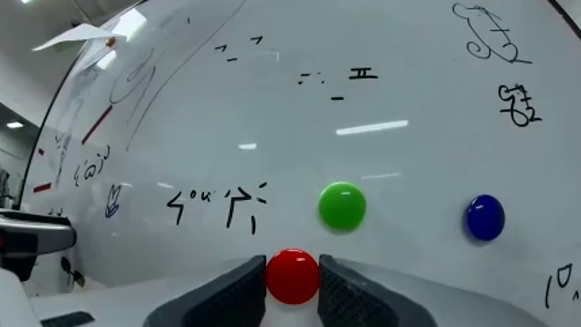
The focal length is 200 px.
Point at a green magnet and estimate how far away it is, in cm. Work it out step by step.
Location: (343, 206)
Edges: (341, 183), (341, 231)
Size in pixels = 231 − 183 = 48 px
Actual size ≈ 3.0 cm
Distance from the camera = focal length × actual size ÷ size in pixels = 200 × 3.0 ÷ 48 = 12.5 cm
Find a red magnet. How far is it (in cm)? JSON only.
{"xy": [292, 276], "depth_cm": 10.4}
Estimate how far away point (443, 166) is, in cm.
12.1
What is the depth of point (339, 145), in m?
0.143
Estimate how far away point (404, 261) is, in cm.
10.7
